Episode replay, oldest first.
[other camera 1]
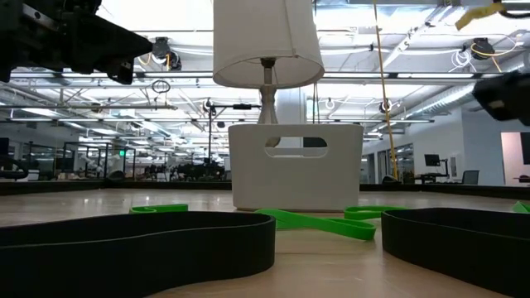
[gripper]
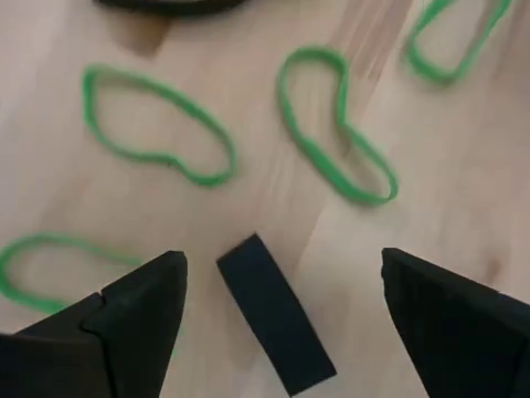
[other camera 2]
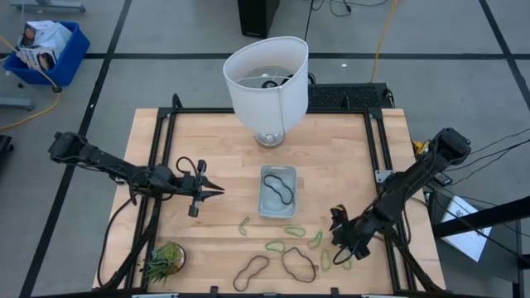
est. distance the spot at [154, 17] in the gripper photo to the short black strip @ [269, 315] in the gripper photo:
13.7 cm
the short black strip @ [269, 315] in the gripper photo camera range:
14.1 cm
